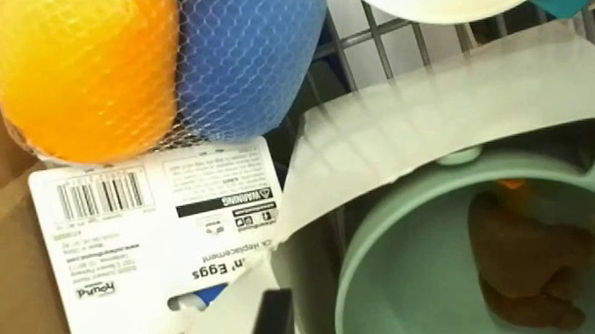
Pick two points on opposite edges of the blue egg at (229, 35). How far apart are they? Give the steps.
Real span ≈ 5.6 cm
Edge pixels: (181, 35), (319, 35)
Apparent span = 319 − 181 = 138 px
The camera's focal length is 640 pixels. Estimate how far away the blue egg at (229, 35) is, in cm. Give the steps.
Distance = focal length × real span / apparent span = 640 × 5.6 / 138 = 26.0 cm
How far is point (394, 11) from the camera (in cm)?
26.1
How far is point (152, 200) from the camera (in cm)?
26.9
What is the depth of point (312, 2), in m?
0.25
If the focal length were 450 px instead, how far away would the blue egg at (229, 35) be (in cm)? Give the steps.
Distance = focal length × real span / apparent span = 450 × 5.6 / 138 = 18.3 cm
